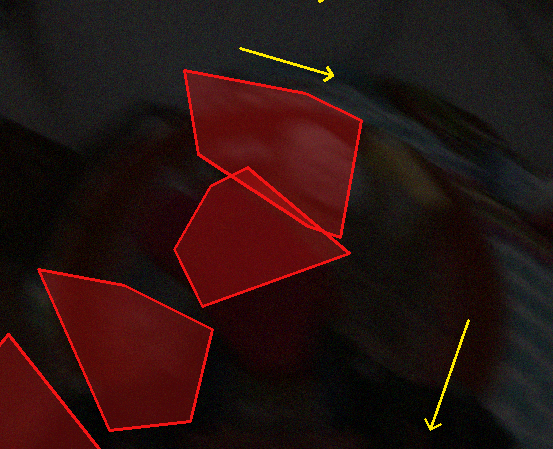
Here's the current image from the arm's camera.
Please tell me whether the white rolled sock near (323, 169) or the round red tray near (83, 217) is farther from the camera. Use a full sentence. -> Measured from the camera, the farther of the white rolled sock near (323, 169) and the round red tray near (83, 217) is the white rolled sock.
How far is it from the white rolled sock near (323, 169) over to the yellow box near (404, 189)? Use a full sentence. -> The distance from the white rolled sock near (323, 169) to the yellow box near (404, 189) is 6.5 cm.
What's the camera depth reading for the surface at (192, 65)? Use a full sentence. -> The estimated depth of the surface at (192, 65) from the camera is 52.7 cm.
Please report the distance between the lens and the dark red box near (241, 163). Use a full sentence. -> The dark red box near (241, 163) appears at a camera distance of 24.0 cm.
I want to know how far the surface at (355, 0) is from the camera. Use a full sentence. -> The z-distance from the camera to the surface at (355, 0) is 31.9 cm.
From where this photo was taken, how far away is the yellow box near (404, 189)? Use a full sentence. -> The yellow box near (404, 189) appears at a camera distance of 20.6 cm.
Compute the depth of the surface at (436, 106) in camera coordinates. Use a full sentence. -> In this image, the depth of the surface at (436, 106) is roughly 36.7 cm.
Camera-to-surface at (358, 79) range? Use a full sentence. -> In this image, the depth of the surface at (358, 79) is roughly 37.4 cm.
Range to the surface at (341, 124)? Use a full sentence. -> The depth at the surface at (341, 124) is 28.3 cm.
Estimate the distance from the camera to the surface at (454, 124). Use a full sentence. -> The depth of the surface at (454, 124) is 36.9 cm.
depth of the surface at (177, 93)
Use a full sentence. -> Judging by eye, the surface at (177, 93) is 59.9 cm from the camera.
